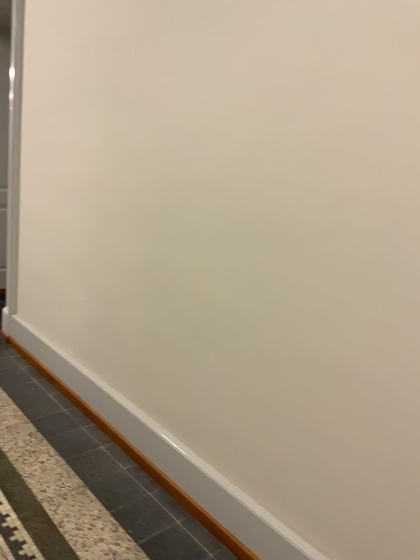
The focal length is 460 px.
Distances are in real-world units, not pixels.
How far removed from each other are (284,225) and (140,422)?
48.6 inches

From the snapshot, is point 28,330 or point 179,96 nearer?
point 179,96

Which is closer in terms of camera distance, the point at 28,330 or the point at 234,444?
the point at 234,444

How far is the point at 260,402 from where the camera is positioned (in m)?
1.68

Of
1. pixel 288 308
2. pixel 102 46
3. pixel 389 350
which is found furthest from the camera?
pixel 102 46

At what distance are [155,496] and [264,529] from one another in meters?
0.54

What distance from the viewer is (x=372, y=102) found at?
1.28 metres

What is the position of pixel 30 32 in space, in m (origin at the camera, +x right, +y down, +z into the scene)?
(-1.13, -1.52, 2.93)

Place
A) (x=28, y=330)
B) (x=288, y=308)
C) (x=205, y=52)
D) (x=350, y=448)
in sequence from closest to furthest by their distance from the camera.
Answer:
(x=350, y=448)
(x=288, y=308)
(x=205, y=52)
(x=28, y=330)

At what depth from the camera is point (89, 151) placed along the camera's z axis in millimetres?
2461

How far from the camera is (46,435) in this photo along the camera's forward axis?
2.30m

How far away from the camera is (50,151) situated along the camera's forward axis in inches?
111

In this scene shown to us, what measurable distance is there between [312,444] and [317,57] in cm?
122

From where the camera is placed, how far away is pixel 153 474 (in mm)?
2104

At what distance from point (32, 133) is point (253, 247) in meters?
2.03

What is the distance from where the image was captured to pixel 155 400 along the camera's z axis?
2168 mm

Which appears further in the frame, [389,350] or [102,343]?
[102,343]

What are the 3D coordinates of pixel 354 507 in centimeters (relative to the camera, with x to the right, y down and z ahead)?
(44, 71, 142)

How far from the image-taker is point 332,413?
1.45 m

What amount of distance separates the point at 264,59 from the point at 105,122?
105cm

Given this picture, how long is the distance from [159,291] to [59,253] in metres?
1.04

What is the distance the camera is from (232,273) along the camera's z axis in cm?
174

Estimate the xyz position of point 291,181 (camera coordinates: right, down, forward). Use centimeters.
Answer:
(27, -30, 151)
